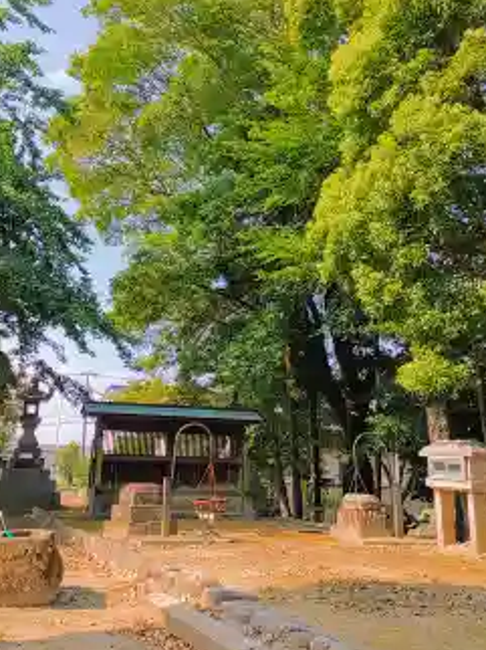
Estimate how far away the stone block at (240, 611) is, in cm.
593.4
